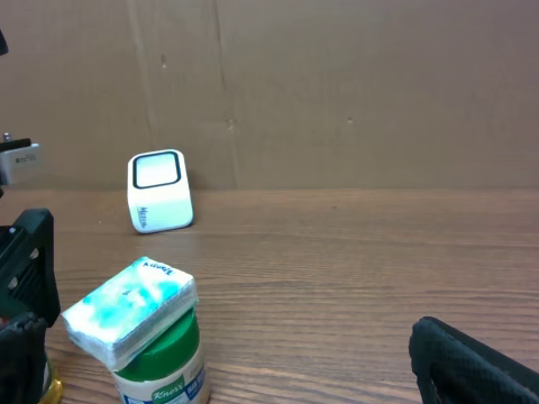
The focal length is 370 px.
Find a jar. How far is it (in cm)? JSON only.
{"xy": [162, 379], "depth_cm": 23.4}
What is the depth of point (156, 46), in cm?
58.6
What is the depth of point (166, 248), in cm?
49.7
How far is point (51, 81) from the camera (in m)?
0.66
